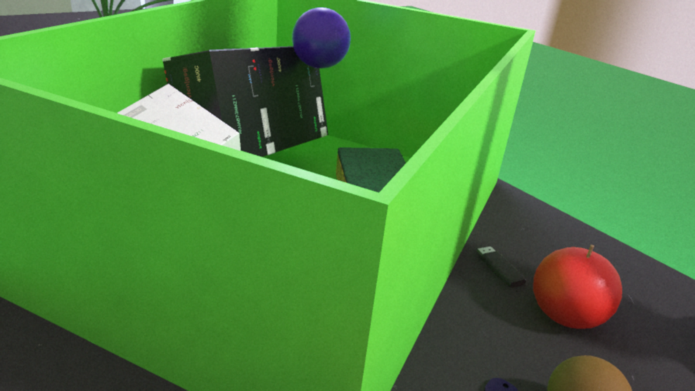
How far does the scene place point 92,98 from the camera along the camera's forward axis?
1.404 feet

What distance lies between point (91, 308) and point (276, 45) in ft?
1.360

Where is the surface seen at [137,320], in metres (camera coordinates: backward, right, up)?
(-0.320, -0.125, -0.075)

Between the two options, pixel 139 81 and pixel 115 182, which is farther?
pixel 139 81

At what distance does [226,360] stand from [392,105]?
0.398m

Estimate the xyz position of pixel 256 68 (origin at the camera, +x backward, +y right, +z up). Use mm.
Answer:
(-478, -81, 113)

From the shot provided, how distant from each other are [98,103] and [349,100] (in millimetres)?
296

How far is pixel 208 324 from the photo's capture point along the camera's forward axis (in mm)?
291

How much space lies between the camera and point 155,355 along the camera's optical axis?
327 mm

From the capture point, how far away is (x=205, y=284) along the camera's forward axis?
27.7cm

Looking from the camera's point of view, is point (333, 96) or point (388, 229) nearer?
point (388, 229)

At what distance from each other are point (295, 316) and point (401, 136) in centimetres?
40.7

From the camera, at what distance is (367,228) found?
0.217 meters

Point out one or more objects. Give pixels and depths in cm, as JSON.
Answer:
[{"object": "box", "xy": [254, 94], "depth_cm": 47.6}, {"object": "ball", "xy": [321, 38], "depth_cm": 49.4}]

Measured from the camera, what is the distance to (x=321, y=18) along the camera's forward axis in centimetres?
49.5

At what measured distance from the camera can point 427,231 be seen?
30.2 cm

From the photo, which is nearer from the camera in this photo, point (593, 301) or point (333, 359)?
point (333, 359)

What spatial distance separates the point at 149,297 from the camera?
0.304 meters
